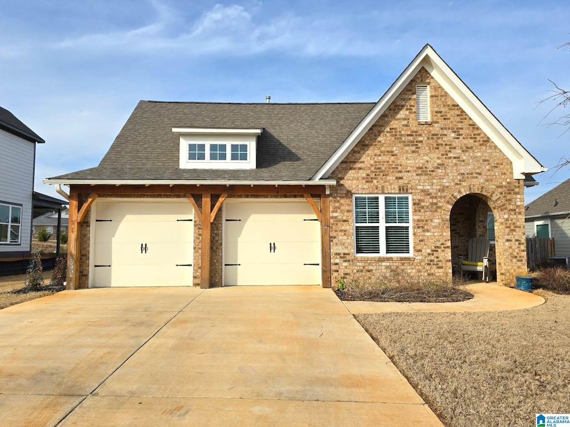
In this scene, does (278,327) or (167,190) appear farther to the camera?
(167,190)

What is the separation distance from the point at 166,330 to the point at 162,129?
905 centimetres

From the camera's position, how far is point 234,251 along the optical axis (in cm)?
1127

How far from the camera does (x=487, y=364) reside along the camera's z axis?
15.2 feet

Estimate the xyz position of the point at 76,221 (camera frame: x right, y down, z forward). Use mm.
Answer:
(-5814, 210, 10719)

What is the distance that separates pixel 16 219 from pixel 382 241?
16195mm

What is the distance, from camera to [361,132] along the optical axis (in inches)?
430

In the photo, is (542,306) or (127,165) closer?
(542,306)

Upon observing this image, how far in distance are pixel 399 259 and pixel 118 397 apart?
837 centimetres

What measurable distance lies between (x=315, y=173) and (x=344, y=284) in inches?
125

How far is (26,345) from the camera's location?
5.64 m

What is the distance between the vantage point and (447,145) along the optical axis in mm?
11023

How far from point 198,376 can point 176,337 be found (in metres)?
1.66

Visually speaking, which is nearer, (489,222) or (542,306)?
(542,306)

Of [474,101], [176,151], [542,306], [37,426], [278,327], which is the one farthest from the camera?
[176,151]

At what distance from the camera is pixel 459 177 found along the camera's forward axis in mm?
10938

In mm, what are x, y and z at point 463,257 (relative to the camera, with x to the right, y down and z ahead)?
(6097, 1489, 13094)

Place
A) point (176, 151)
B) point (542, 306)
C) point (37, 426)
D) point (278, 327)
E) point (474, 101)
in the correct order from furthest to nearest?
point (176, 151), point (474, 101), point (542, 306), point (278, 327), point (37, 426)

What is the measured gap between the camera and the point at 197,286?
11.0 meters

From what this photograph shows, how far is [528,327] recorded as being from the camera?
636 centimetres

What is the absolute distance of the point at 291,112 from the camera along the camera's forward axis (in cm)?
1471

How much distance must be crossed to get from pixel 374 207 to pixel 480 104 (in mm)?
4069

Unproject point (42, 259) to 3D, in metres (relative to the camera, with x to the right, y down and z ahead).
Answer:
(-11.62, 2.20, 18.42)
